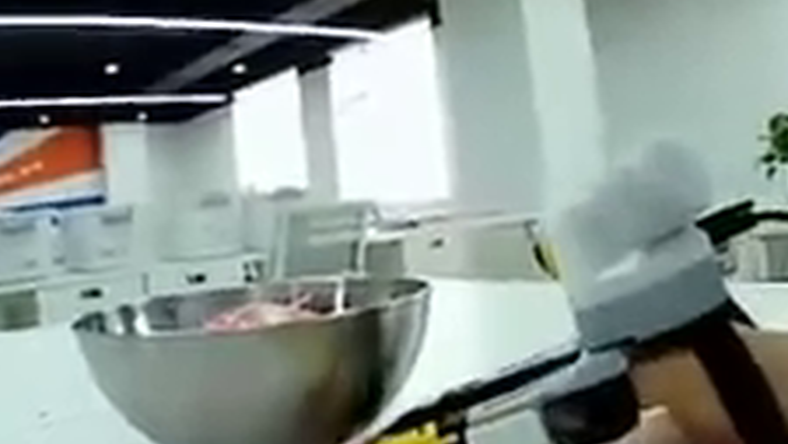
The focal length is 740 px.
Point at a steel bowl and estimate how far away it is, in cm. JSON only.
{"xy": [243, 403], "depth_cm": 32.1}
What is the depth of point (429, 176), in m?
5.839
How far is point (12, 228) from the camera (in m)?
2.216
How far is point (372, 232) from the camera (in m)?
3.200
